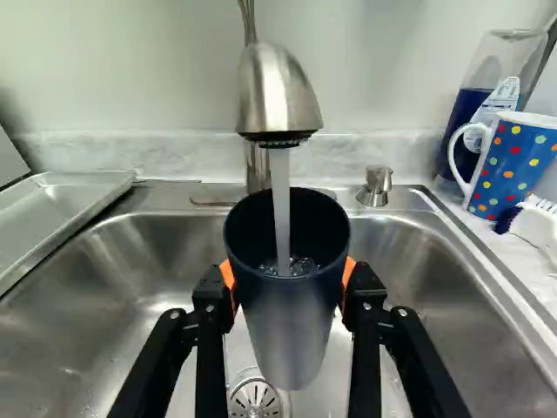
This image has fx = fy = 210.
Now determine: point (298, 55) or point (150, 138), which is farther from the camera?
Point (150, 138).
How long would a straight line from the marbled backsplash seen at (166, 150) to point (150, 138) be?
About 1.3 inches.
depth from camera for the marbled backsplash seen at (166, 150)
About 16.3 inches.
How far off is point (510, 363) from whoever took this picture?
About 7.5 inches.
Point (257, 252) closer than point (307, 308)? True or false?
False.
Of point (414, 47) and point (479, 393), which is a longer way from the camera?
Point (414, 47).
